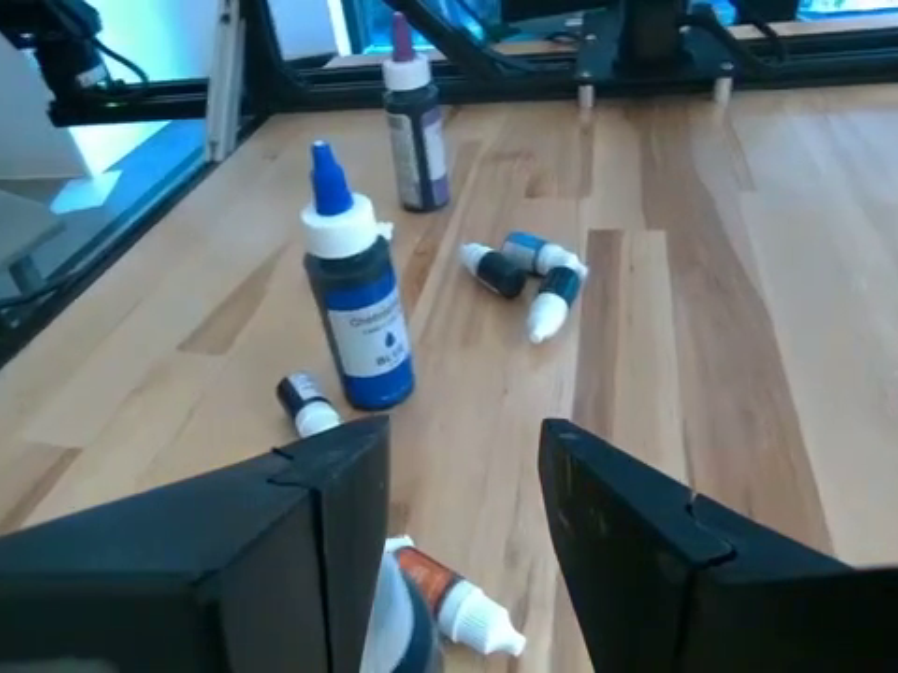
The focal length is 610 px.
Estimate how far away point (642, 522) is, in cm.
6.8
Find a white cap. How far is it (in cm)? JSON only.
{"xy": [547, 311], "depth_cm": 29.2}
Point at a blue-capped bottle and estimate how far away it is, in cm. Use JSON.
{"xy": [348, 255], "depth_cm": 22.4}
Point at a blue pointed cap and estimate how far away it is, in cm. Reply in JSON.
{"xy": [332, 193], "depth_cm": 21.7}
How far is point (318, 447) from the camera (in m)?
0.086
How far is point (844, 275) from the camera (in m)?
0.299
